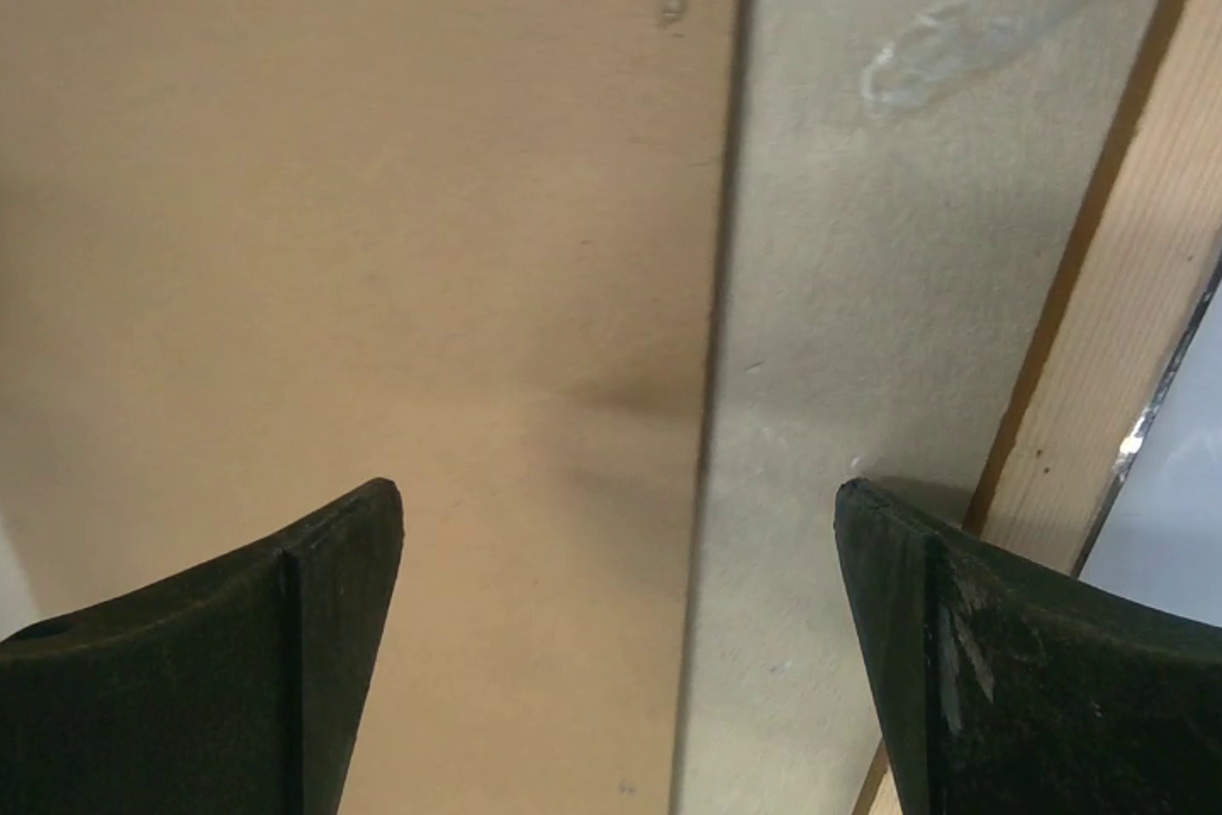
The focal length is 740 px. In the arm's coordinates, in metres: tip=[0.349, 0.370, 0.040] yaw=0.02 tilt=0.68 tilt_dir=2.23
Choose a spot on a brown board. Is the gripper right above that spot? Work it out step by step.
Brown board: pixel (304, 233)
Going straight down, the gripper lands at: (662, 454)
Gap right in the picture ≈ -0.098 m
Gap up in the picture ≈ 0.045 m
Picture right, in the arm's axes = (cos(yaw), sin(yaw)) = (cos(0.02), sin(0.02)) = (1.000, 0.020)
Picture up, in the arm's axes = (-sin(yaw), cos(yaw)) = (-0.020, 1.000)
Move = gap right × picture right + gap up × picture up = -0.098 × (1.000, 0.020) + 0.045 × (-0.020, 1.000) = (-0.099, 0.043) m
Target = tip + move = (0.349, 0.370) + (-0.099, 0.043) = (0.250, 0.413) m
Length of the move = √((-0.099)² + 0.043²) = 0.108 m
Lined up (within 0.02 m)? 0.108 ≥ 0.02, so no
